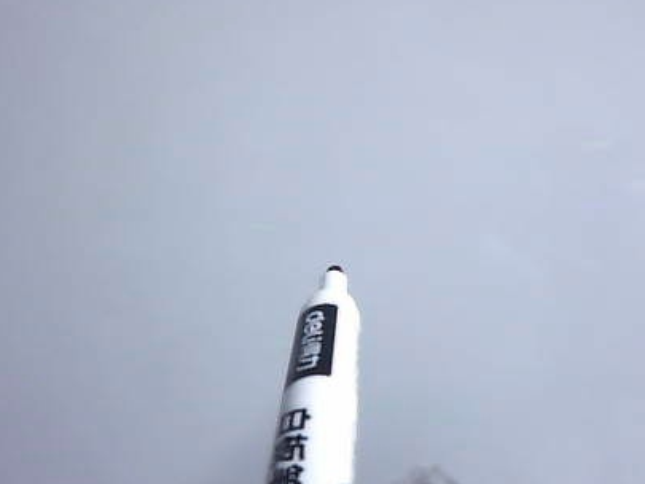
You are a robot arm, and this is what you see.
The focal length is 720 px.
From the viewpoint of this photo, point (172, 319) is 34.0 centimeters away.
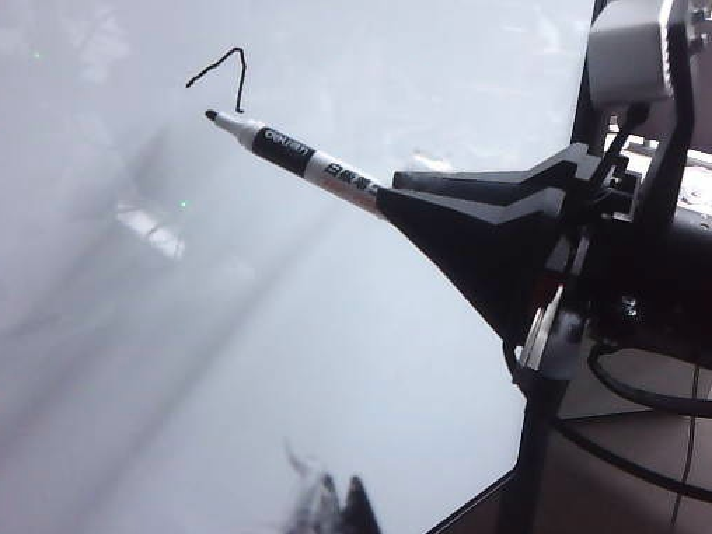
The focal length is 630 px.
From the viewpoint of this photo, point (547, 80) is 50.6 centimeters away.
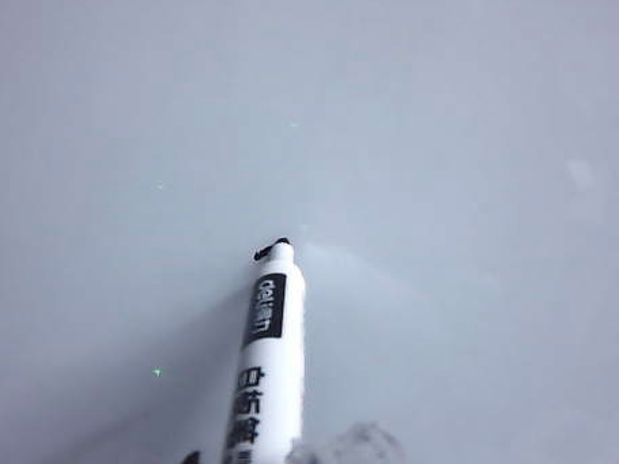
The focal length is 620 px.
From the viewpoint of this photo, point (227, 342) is 19.7 centimeters away.
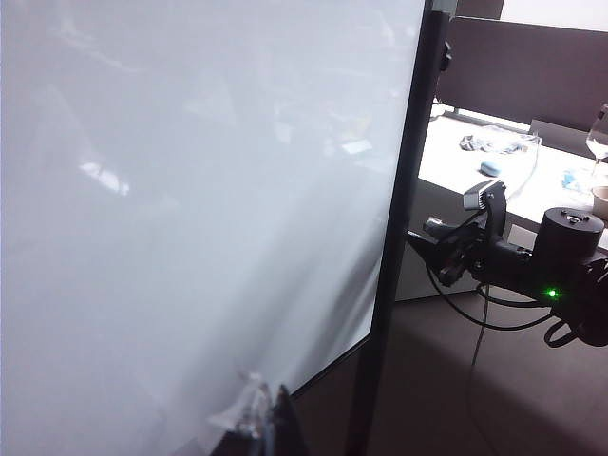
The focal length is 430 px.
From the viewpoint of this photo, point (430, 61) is 51.0 centimeters away.
